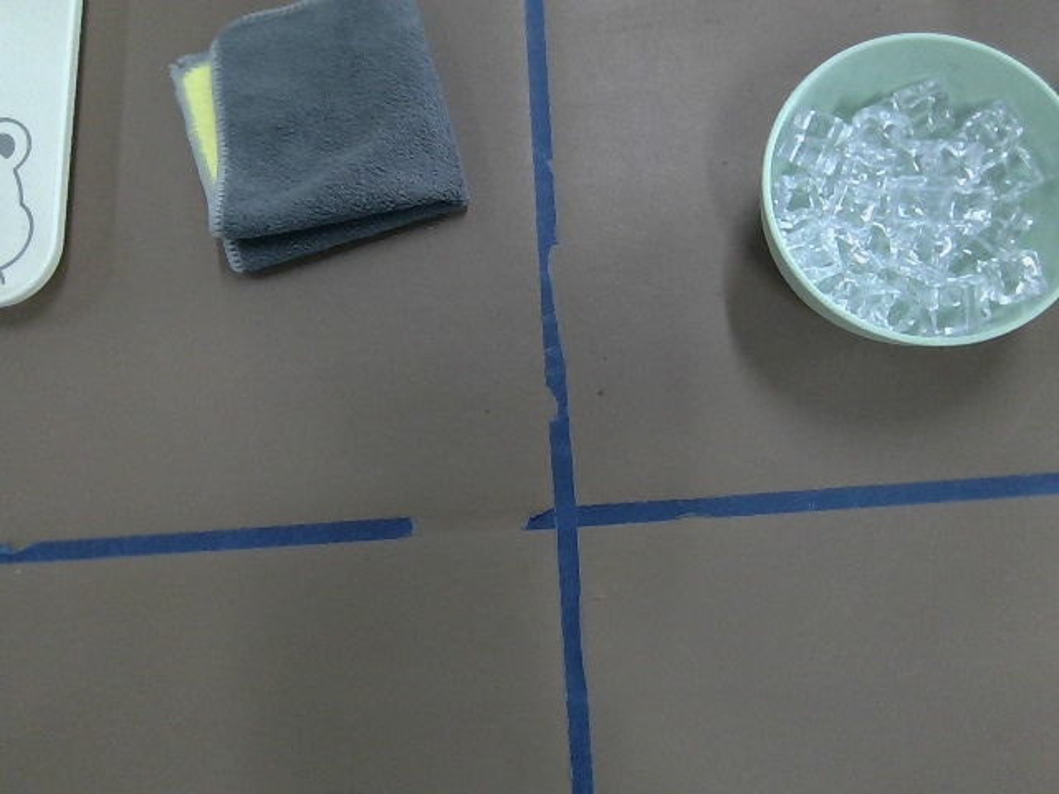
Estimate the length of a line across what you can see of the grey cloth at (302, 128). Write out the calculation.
Physical size ≈ 11.3 cm
Endpoints: (219, 152), (440, 90)
Apparent size = √((440 - 219)² + (152 - 90)²) = 230 px
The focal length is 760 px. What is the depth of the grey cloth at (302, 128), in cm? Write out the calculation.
Distance from the camera = focal length · physical size / apparent size = 760 · 11.3 / 230 = 37.3 cm
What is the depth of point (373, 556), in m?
0.36
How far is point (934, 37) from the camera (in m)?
0.33
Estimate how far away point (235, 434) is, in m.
0.37
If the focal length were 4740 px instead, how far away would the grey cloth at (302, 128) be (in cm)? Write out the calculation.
Distance from the camera = focal length · physical size / apparent size = 4740 · 11.3 / 230 = 232.9 cm
